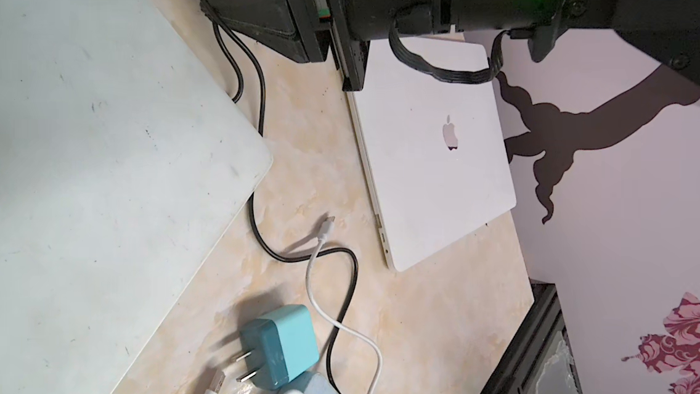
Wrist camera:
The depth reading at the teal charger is 27 centimeters.
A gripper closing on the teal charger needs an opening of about 5 centimeters.
